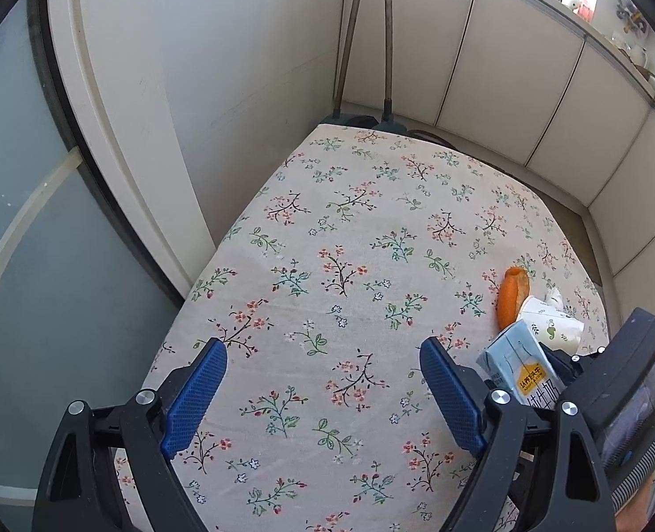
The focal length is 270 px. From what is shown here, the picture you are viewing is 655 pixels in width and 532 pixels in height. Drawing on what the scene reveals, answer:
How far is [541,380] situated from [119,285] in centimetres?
37.3

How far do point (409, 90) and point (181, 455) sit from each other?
1.07 metres

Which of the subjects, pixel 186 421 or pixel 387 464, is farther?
pixel 387 464

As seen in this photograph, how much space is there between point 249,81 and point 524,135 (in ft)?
3.02

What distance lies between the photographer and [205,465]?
0.17 metres

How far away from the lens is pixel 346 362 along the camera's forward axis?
0.768 ft

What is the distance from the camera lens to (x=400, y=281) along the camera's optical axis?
285mm

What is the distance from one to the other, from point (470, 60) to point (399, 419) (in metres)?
0.97

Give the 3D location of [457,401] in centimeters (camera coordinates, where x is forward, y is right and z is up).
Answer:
(7.3, 4.2, -4.4)

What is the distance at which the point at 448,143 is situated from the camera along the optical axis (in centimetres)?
90.7

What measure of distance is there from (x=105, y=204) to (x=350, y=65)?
927mm

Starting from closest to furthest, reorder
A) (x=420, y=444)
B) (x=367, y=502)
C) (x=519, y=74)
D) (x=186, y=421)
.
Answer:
(x=186, y=421) → (x=367, y=502) → (x=420, y=444) → (x=519, y=74)

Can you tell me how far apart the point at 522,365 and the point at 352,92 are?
39.20 inches

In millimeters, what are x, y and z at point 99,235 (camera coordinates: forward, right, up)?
(160, -181, 25)

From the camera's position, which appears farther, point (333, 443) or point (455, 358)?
point (455, 358)

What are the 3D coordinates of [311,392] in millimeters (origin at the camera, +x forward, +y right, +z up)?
(218, -14, -108)

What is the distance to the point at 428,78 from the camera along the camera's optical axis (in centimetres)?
71.3

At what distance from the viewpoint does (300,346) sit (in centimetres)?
23.7

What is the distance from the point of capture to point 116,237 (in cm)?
17.8

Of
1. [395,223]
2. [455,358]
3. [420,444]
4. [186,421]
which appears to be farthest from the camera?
[395,223]

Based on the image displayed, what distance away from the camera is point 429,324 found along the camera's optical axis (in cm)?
25.9

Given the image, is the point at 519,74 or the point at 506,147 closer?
the point at 519,74

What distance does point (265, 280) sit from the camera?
0.27 meters
